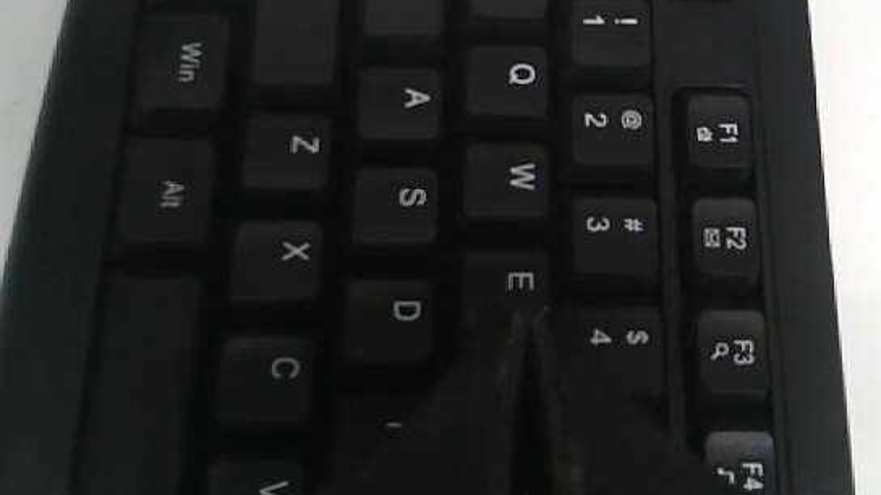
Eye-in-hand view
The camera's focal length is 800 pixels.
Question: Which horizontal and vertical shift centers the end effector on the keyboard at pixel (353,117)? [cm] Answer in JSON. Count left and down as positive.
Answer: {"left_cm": 3.0, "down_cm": -3.6}

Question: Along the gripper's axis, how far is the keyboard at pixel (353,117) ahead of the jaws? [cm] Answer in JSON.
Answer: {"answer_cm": 3.5}

